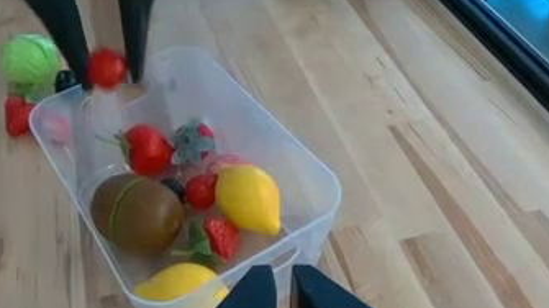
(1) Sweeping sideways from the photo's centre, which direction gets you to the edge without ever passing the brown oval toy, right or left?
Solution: right
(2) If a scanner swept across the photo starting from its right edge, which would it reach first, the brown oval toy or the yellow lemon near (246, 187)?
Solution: the yellow lemon
